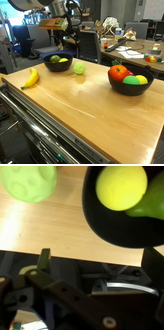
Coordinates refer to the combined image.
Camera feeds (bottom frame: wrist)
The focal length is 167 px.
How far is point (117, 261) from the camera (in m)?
0.345
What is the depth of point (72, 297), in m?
0.083
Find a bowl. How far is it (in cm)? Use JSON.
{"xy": [136, 234], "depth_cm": 22.8}
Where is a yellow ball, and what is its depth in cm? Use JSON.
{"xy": [122, 187], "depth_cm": 17.3}
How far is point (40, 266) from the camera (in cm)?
12.4
